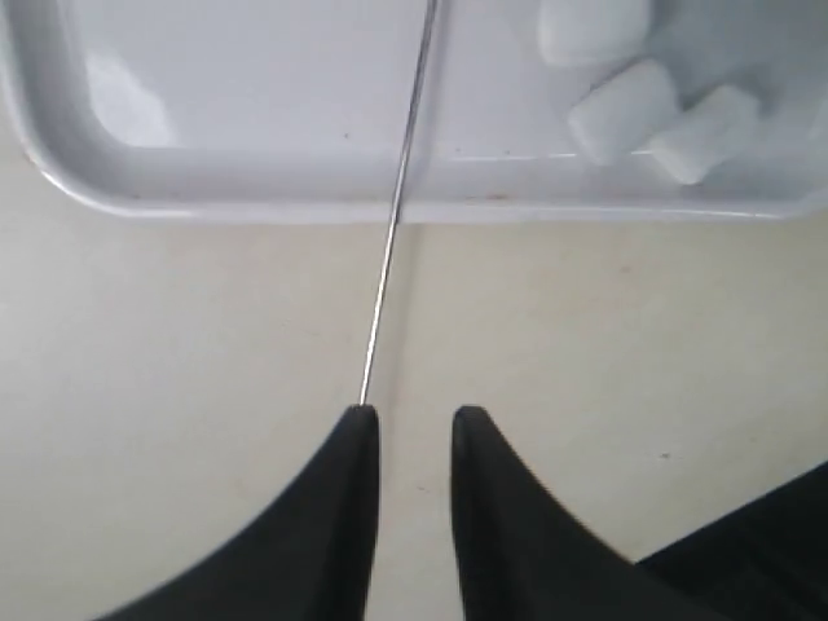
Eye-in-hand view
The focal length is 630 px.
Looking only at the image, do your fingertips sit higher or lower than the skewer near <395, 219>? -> lower
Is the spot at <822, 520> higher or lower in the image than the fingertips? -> lower
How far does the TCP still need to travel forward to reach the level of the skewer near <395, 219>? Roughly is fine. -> 0.10 m
